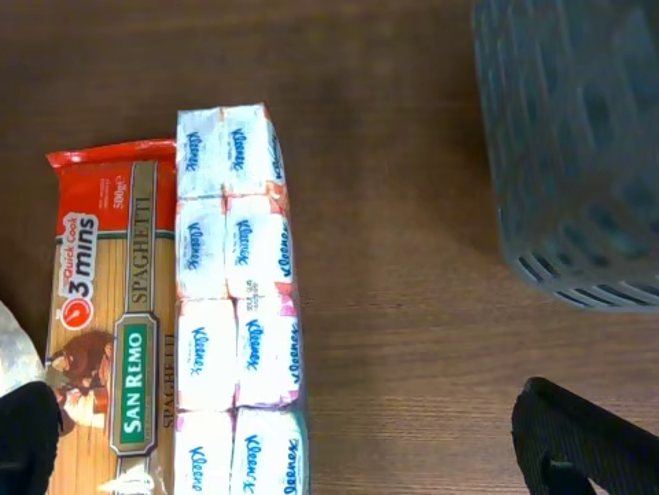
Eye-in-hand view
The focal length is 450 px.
depth to point (x=379, y=172): 31.0 centimeters
point (x=183, y=76) → point (x=640, y=76) length: 30.9 centimeters
measured depth of point (x=276, y=121): 32.4 centimeters
point (x=518, y=444)–point (x=379, y=172) distance: 23.2 centimeters
